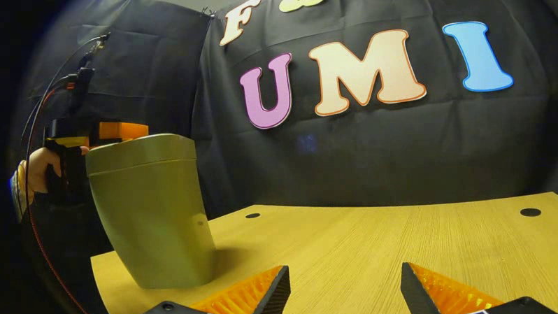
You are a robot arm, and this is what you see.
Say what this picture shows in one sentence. It shows a gripper's view of a wooden table with a greenish container on the left and colourful letters on a black backdrop behind it.
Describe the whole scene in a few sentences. A light wooden table stands in front of a black cloth backdrop decorated with large colourful letters, including a purple U, an orange M and a blue I. An olive-green bin-like container sits on the left side of the table, with a hand holding a black and orange device behind it. Two gripper fingers with orange pads reach in from the bottom edge.
More than 200 mm between the camera and the wooden desktop at column 387, row 239? True or false? true
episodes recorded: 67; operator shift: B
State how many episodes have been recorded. 67 episodes have been recorded.
Is the point at column 194, row 284 nearer than 700 mm to the camera or not? True or false? true
I want the one farther from the camera, the point at column 333, row 103 or the point at column 400, row 233. Checking the point at column 333, row 103 against the point at column 400, row 233, the farther from the camera turns out to be the point at column 333, row 103.
